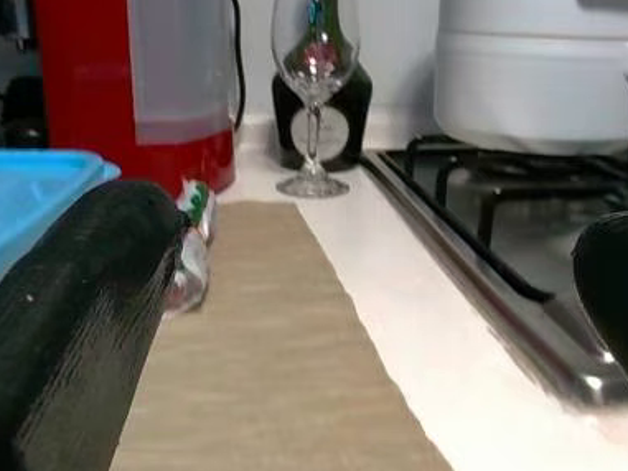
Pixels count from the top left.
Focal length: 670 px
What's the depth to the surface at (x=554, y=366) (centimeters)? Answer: 28.7 cm
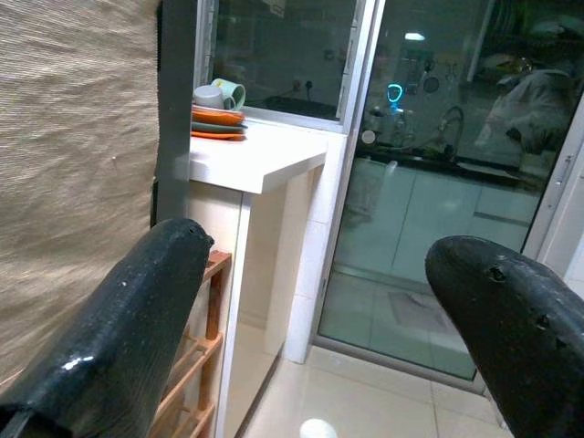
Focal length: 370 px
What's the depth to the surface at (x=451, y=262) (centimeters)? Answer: 8.8 cm
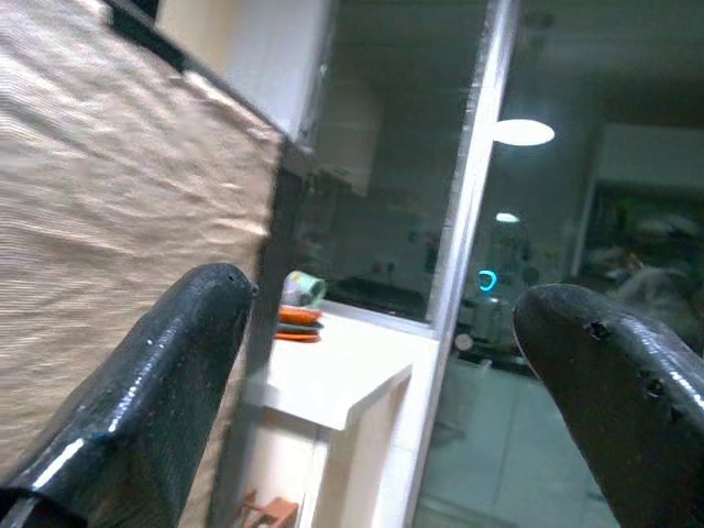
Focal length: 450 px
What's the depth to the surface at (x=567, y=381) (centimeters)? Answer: 8.2 cm
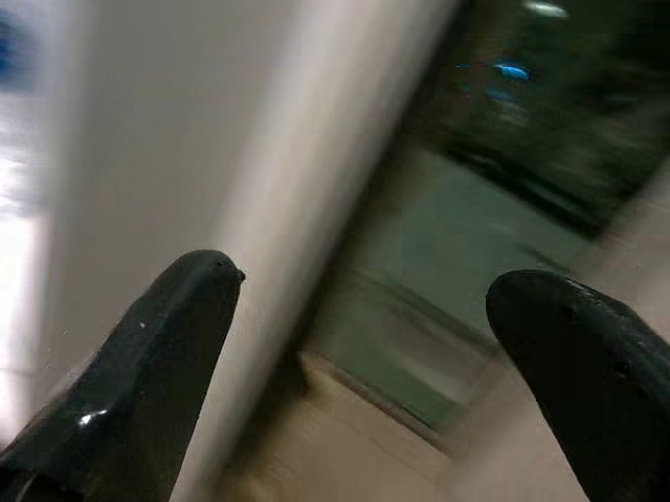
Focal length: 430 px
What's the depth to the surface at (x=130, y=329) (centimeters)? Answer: 6.5 cm
